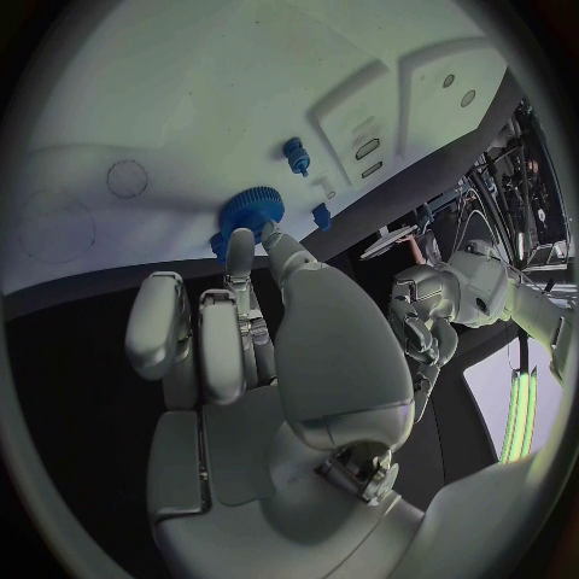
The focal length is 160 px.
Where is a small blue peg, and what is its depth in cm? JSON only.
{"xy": [294, 150], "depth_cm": 8.9}
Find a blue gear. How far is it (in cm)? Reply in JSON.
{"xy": [251, 216], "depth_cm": 12.5}
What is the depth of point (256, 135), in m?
0.076
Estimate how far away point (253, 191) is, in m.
0.116
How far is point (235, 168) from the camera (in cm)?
9.2
